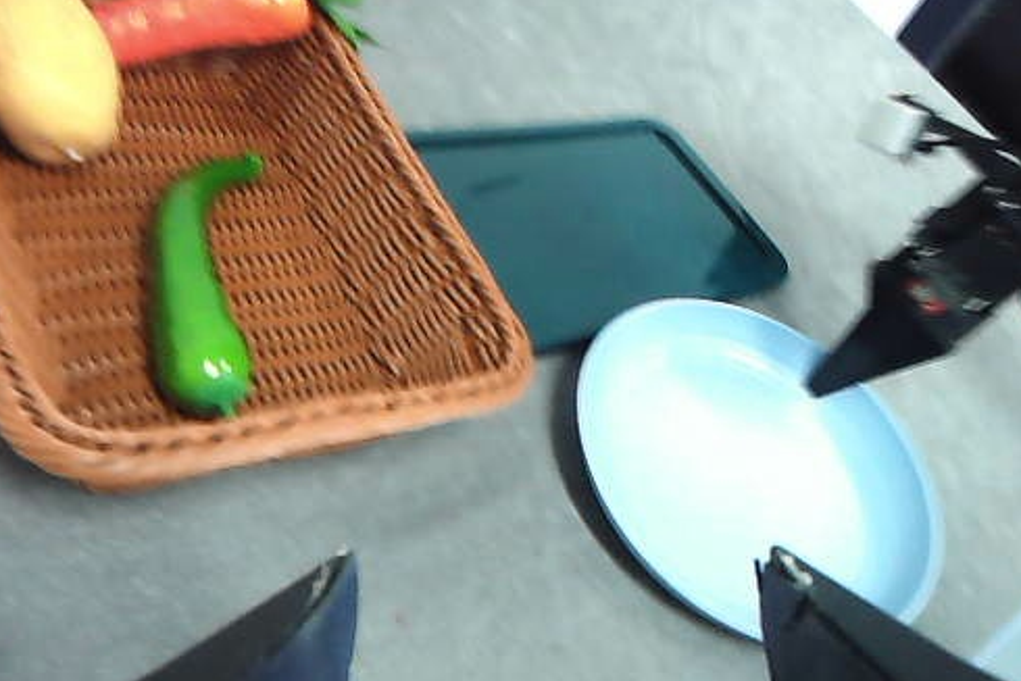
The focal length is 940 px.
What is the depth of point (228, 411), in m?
0.344
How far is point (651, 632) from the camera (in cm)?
40.5
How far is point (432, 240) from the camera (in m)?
0.414
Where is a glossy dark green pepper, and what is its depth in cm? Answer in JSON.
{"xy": [198, 296], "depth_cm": 35.4}
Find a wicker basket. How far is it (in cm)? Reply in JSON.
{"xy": [255, 421], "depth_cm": 30.5}
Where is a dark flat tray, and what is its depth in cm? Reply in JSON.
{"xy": [588, 221], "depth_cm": 56.9}
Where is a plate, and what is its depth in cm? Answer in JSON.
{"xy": [732, 465], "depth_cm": 49.6}
